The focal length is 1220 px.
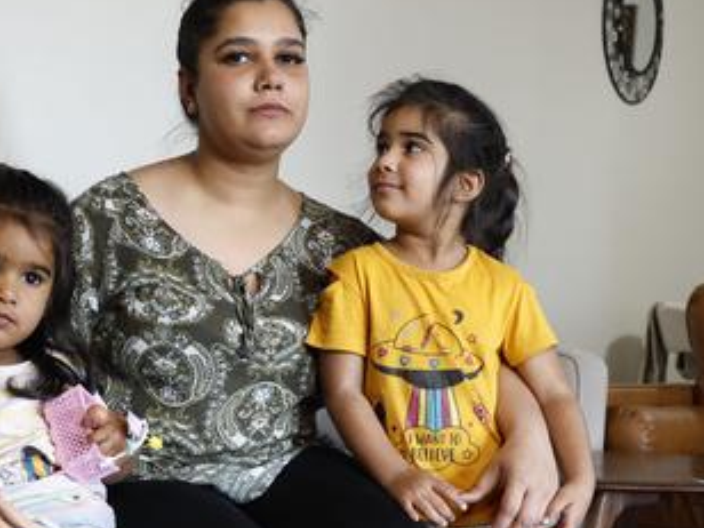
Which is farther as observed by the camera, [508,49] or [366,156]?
[508,49]

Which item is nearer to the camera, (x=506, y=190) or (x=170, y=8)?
(x=506, y=190)

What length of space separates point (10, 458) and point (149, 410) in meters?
0.25

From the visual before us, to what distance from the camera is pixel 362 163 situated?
3.20 metres

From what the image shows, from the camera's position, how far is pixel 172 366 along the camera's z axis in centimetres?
154

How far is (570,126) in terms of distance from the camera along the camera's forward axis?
4.21m

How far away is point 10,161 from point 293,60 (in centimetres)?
84

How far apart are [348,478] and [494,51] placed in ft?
7.97

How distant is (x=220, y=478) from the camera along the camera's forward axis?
1.54m

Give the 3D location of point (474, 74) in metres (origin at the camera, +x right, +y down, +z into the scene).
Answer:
(0.36, -0.56, 3.65)

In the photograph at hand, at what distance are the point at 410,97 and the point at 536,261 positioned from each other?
2.31m

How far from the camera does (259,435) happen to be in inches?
62.2

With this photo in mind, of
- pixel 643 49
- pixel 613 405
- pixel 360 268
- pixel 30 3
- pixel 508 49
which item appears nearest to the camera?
pixel 360 268

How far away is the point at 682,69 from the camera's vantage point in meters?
5.22

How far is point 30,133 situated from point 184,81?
70cm

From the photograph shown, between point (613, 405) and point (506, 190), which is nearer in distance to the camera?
point (506, 190)

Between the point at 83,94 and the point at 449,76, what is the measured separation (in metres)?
1.41

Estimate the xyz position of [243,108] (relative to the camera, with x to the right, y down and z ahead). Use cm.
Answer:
(-14, -21, 161)

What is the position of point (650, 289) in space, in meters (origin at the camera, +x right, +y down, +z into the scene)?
(1.20, 0.10, 4.98)

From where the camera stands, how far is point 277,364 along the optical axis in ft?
5.29

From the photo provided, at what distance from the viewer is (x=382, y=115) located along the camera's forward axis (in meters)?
1.78

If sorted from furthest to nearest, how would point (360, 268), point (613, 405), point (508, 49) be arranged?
point (508, 49) → point (613, 405) → point (360, 268)

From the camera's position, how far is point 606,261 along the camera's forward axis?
4529 mm
